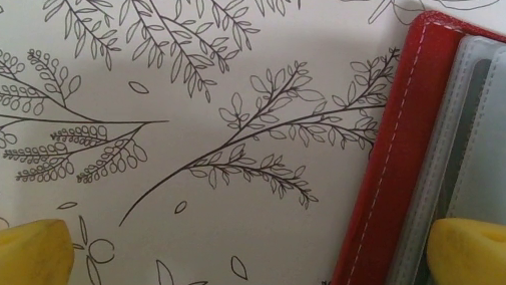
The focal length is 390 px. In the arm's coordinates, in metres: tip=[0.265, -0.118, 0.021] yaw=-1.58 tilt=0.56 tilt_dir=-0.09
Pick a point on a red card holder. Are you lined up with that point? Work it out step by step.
Red card holder: at (435, 35)
Where the gripper would land: (262, 225)
Error right in the image ≈ 0.046 m
Error up in the image ≈ 0.048 m
Image right, in the arm's axes = (cos(yaw), sin(yaw)) = (cos(-1.58), sin(-1.58)) = (-0.009, -1.000)
Image up, in the arm's axes = (-sin(yaw), cos(yaw)) = (1.000, -0.009)
Move = error right * image right + error up * image up = 0.046 * (-0.009, -1.000) + 0.048 * (1.000, -0.009) = (0.048, -0.046) m
Target = tip + move = (0.265, -0.118) + (0.048, -0.046) = (0.313, -0.164) m
Distance to move = sqrt(0.048^2 + (-0.046)^2) = 0.066 m
Lined up (within 0.02 m)? 0.066 >= 0.02, so no
